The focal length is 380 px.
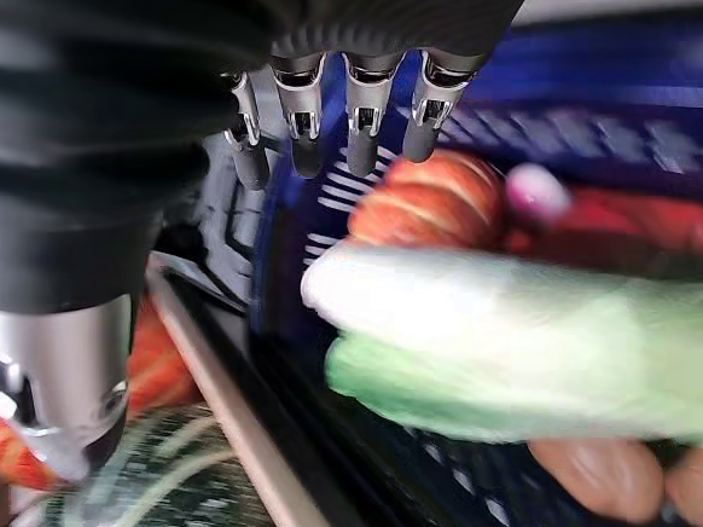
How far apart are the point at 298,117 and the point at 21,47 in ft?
0.37

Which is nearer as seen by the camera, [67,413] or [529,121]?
[67,413]

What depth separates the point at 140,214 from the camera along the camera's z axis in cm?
5.9

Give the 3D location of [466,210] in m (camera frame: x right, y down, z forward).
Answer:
(0.096, -0.044, 0.325)

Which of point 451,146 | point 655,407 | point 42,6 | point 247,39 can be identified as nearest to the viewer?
point 42,6

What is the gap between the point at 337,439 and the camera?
32.5 cm

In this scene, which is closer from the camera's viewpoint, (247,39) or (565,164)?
(247,39)

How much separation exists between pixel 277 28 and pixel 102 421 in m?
0.08

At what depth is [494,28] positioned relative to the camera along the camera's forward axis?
3.47 inches

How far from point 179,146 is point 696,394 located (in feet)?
0.76

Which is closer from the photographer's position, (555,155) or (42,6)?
(42,6)

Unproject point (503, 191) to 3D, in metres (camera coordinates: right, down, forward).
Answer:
(0.126, -0.060, 0.328)

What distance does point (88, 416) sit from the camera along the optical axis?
0.08m

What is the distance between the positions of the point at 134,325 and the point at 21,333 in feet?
0.07

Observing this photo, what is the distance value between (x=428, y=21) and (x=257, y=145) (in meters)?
0.09

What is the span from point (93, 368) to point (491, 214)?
0.31 metres

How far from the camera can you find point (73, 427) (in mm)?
74

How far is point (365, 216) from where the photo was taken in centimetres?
36.1

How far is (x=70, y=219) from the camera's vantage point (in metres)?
0.05

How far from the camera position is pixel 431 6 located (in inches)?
2.98

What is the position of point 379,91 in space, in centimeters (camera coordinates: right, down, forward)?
(1.0, -6.3, 14.3)

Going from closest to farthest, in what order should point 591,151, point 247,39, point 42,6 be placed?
point 42,6
point 247,39
point 591,151

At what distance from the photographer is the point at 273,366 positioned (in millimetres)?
407
